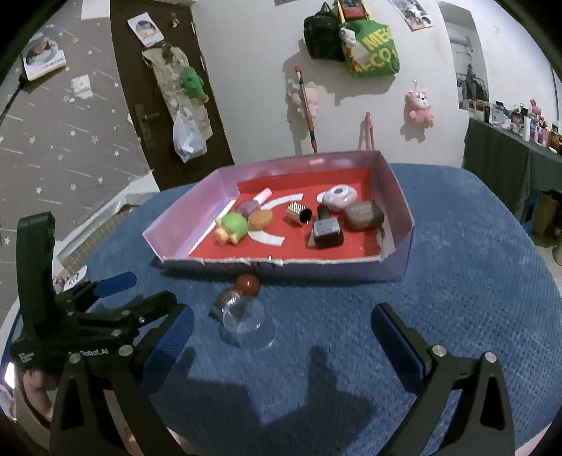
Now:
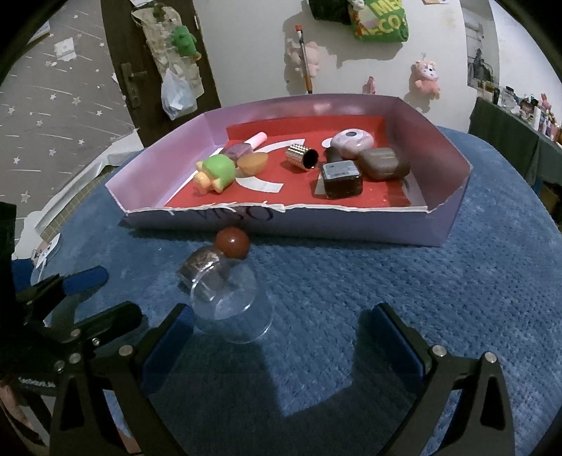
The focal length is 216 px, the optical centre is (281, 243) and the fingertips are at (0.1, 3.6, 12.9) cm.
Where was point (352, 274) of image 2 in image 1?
[331, 304]
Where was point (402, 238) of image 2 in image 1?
[369, 277]
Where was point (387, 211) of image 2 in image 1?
[351, 262]
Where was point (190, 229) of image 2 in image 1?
[213, 272]
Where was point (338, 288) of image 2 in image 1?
[320, 314]
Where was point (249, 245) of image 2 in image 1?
[260, 286]
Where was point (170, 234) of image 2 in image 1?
[197, 276]
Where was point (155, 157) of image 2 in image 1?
[180, 209]
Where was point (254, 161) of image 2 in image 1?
[261, 219]
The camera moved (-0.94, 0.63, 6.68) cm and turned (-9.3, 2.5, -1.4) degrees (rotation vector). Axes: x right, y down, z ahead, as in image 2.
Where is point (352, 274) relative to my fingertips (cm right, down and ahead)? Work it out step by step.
Match in image 1: (331, 304)
Lens distortion: small
Without the rotation = (331, 304) rotated by (9.3, -2.5, 1.4) degrees = (319, 268)
Shift in x = 319 - 352 = -33 px
Pixels from centre = 319 - 281 = 38 px
Depth = (focal length * move right - pixels from centre * move ahead) / shift = (216 * (-0.94) - 38 * 6.68) / (-33) = (-203.04 - 253.84) / (-33) = -456.88 / (-33) = 13.8 cm
Right of the camera ~ 4.8 cm
Down from the camera ~ 2.1 cm
Offset = (right, down, depth) - fingertips = (4.8, 2.1, 13.8) - (0.1, 3.6, 12.9) = (4.7, -1.5, 0.9) cm
Between the fingers? maybe
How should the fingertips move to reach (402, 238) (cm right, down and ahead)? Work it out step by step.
Match in image 1: (369, 277)
Lens distortion: too large to triangulate
Estimated depth ~ 13.3 cm
Right of the camera ~ 8.4 cm
Down from the camera ~ -0.3 cm
Offset = (right, down, depth) - fingertips = (8.4, -0.3, 13.3) - (0.1, 3.6, 12.9) = (8.3, -3.9, 0.4) cm
Between the fingers? no
